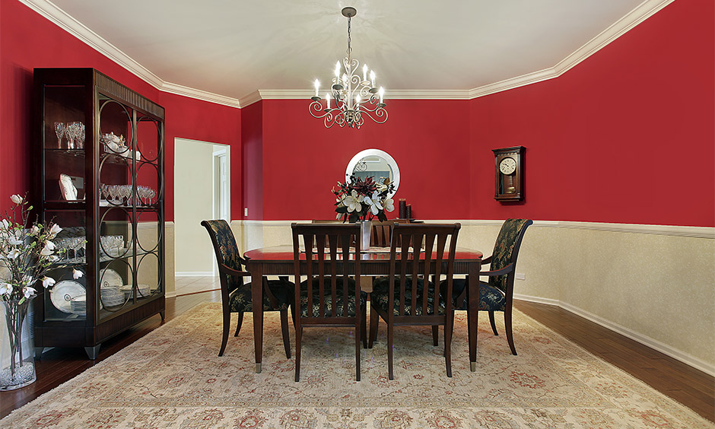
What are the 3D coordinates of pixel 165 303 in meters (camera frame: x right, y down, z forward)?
(-2.07, 0.95, 4.04)

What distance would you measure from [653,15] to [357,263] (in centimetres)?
302

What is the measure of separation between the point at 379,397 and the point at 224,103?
4.53 meters

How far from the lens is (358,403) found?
6.68 feet

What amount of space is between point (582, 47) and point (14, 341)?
5124 mm

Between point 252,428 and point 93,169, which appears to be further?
point 93,169

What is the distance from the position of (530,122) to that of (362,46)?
2218mm

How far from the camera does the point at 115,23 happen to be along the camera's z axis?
321cm

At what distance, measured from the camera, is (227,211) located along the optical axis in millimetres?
5422

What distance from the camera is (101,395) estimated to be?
2141mm

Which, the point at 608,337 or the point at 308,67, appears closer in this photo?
the point at 608,337

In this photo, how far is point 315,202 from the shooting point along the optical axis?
200 inches

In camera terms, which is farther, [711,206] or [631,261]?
[631,261]

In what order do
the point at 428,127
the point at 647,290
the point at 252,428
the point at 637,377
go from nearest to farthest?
the point at 252,428 → the point at 637,377 → the point at 647,290 → the point at 428,127

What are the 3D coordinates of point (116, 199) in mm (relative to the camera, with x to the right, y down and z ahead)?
(-1930, -119, 3002)

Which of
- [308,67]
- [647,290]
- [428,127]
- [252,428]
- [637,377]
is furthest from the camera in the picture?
[428,127]

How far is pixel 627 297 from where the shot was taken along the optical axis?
3133mm

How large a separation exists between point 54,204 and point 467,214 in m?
4.35

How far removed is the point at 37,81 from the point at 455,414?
352 centimetres

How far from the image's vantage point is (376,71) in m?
4.32

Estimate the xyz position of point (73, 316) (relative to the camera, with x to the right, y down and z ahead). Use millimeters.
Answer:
(-2037, 734, 2686)

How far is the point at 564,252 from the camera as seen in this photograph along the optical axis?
13.4ft

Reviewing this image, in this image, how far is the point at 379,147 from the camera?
5.04 meters
